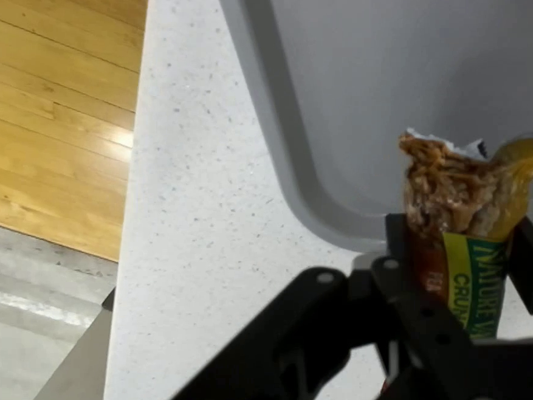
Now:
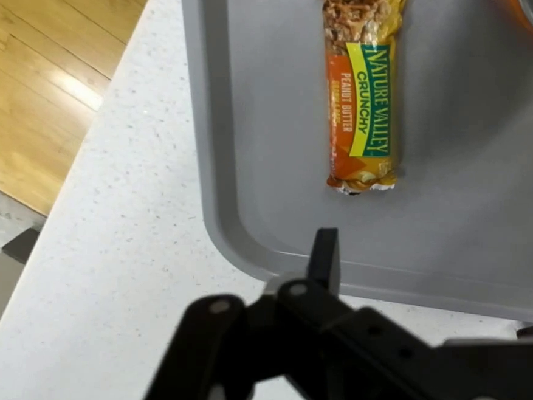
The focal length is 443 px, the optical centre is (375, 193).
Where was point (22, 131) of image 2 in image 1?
[88, 191]
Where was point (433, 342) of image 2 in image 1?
out of view
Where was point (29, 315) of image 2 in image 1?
[132, 352]
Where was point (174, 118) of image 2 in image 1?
[221, 85]
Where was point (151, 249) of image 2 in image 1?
[234, 250]
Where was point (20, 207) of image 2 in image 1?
[107, 263]
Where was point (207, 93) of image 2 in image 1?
[250, 33]
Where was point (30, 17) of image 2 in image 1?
[66, 81]
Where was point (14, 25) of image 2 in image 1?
[54, 92]
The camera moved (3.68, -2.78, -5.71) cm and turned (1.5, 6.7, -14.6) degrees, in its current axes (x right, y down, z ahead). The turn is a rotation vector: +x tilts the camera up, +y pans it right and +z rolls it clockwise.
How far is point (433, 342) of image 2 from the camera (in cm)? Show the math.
In image 1: out of view, so can't triangulate
Estimated depth ≈ 38.0 cm
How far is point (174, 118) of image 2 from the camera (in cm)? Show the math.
In image 1: (221, 85)
Lens distortion: small
Without the rotation = (221, 85) rotated by (-1.5, -6.7, 14.6) degrees = (195, 49)
Shift in y = 49 - 118 = -69 px
Pixels from centre = 49 - 193 = -144 px
Depth = (focal length · move down - pixels from centre · move ahead) / shift = (443 · (-2.78) - (-144) · (-5.71)) / (-69) = (-1231.54 - 822.24) / (-69) = -2053.78 / (-69) = 29.8 cm
